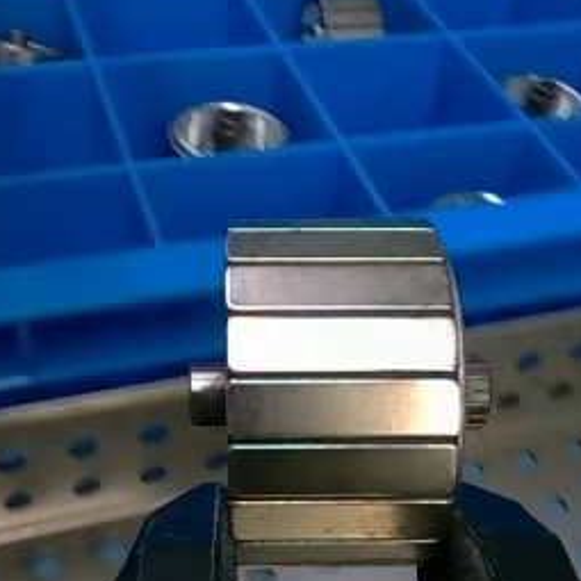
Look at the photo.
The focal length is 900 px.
Input: Give your best guess for how wide the roller at (x=336, y=390) is.
A: 19 mm
B: 32 mm
Output: B
